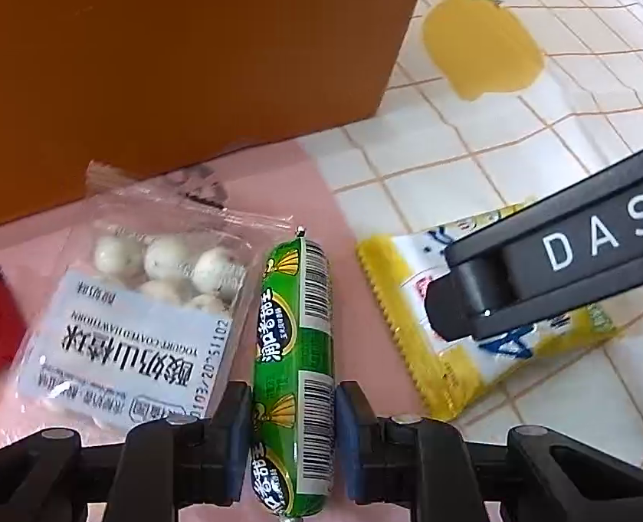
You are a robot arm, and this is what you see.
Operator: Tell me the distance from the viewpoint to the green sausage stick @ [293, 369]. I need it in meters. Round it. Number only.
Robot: 0.14
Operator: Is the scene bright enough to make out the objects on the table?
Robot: Yes, the scene is well lit and the objects are easy to make out.
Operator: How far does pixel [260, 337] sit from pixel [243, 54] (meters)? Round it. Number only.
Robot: 0.09
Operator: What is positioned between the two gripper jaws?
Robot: A green wrapped stick with barcodes on it is between the jaws.
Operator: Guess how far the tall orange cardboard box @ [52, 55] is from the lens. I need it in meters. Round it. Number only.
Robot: 0.14
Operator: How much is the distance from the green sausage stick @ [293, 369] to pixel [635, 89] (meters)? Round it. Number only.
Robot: 0.29
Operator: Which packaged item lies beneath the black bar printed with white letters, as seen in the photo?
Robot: A yellow and white snack packet lies partly hidden beneath the black bar.
